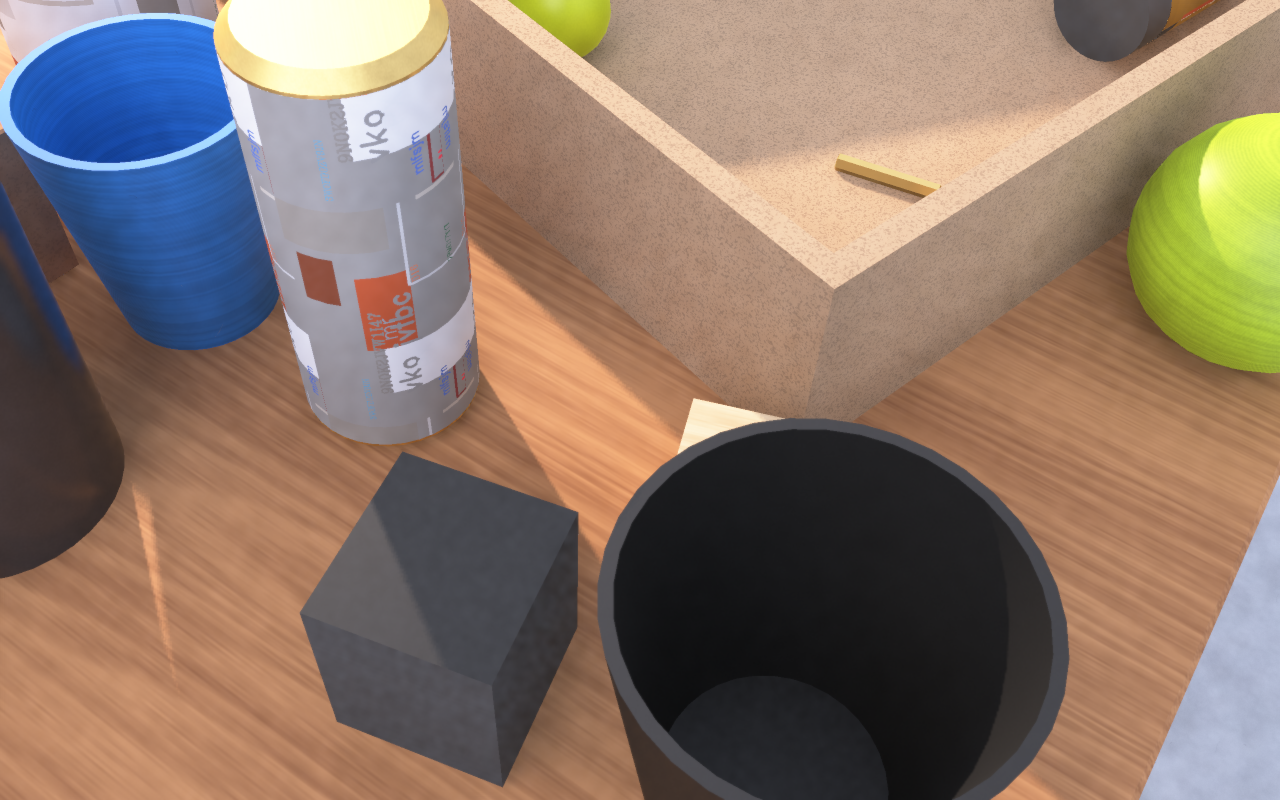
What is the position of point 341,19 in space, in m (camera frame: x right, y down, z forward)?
(-0.067, -0.086, 0.277)

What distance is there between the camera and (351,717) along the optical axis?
12.06 inches

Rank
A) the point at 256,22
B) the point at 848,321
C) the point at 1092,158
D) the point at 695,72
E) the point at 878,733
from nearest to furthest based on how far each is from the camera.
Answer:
1. the point at 256,22
2. the point at 878,733
3. the point at 848,321
4. the point at 1092,158
5. the point at 695,72

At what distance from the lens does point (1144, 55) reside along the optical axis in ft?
1.67

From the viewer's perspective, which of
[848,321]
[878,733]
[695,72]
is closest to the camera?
[878,733]

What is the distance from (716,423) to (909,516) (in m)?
0.09

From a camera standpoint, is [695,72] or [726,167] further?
[695,72]

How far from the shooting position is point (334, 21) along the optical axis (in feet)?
0.91

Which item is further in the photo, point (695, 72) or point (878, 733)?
point (695, 72)

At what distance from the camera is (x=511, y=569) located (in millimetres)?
279

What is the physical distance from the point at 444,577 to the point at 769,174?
231mm

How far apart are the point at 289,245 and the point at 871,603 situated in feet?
0.55

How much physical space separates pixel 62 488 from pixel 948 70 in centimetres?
36.1

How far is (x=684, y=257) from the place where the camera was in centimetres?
36.2

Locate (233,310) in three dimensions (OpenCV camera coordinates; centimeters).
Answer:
(-12.6, -2.8, 38.1)

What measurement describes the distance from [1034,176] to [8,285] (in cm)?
27.2

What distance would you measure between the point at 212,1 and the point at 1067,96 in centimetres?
33.3

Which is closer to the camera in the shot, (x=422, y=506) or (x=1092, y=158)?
(x=422, y=506)

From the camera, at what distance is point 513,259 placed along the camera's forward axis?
0.42 metres

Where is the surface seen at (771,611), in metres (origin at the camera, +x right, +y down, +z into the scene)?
(0.033, 0.052, 0.303)

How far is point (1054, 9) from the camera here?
50.6 centimetres

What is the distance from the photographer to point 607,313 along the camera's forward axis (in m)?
0.41

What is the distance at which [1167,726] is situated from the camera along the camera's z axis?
1.060 feet
